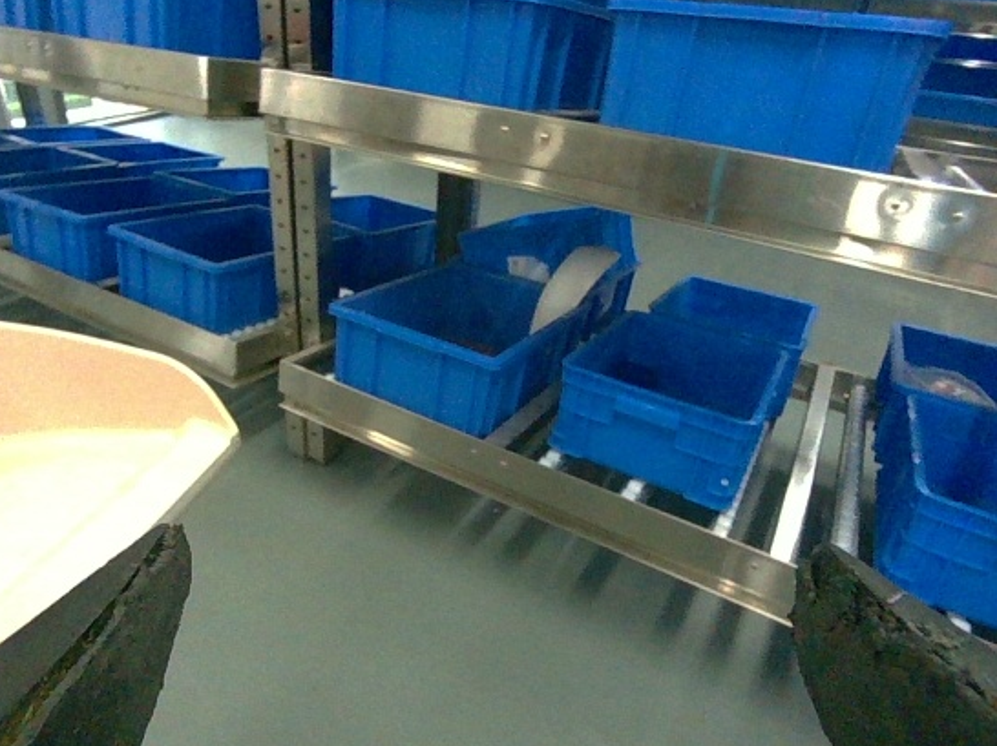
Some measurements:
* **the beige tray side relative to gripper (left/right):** left
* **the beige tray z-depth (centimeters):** 28.8
